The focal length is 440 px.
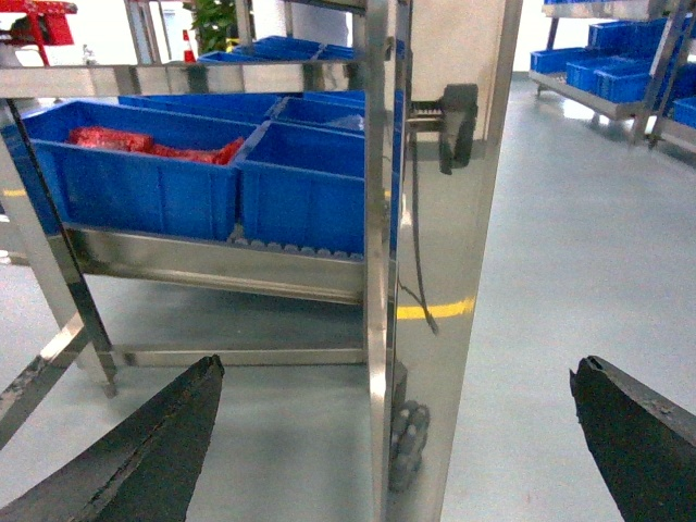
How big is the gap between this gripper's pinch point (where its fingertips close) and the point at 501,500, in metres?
0.762

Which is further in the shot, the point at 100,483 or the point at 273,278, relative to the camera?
the point at 273,278

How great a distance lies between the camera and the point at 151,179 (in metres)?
0.839

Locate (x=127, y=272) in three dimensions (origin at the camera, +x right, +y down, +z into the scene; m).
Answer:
(-0.475, 0.005, 0.898)

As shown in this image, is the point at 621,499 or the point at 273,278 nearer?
the point at 621,499

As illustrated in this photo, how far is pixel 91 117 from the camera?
1.087m

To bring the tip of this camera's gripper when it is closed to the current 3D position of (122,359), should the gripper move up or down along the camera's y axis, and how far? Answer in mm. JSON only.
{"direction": "down", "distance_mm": 174}

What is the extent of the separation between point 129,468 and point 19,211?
0.826 meters

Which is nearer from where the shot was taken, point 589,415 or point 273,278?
point 589,415

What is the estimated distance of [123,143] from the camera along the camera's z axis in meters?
1.050

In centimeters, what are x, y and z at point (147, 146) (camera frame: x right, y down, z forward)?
(-52.3, -31.0, 108.1)

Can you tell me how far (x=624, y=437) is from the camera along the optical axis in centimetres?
8.2

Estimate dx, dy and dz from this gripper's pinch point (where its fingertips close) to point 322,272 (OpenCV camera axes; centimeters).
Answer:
(-7.8, -1.8, 79.7)

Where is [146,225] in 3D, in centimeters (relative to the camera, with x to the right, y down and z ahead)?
(-43.5, -9.2, 89.7)

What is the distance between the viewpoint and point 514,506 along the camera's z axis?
71.8cm

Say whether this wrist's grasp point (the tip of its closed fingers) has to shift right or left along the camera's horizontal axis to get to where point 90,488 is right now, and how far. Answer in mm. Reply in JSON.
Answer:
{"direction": "left", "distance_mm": 48}

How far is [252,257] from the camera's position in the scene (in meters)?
0.878

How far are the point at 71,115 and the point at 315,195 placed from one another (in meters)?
0.658

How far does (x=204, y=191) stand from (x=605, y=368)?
861 mm

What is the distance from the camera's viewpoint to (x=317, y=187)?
862mm

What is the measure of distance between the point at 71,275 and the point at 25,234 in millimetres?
103

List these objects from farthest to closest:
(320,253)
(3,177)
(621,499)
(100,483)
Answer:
(320,253) → (3,177) → (621,499) → (100,483)

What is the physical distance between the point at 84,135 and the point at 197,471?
1.182m

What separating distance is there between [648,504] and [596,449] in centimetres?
1.4

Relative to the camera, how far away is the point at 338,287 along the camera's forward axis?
0.918 m

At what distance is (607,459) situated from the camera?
0.287 feet

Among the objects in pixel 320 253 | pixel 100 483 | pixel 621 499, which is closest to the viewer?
pixel 100 483
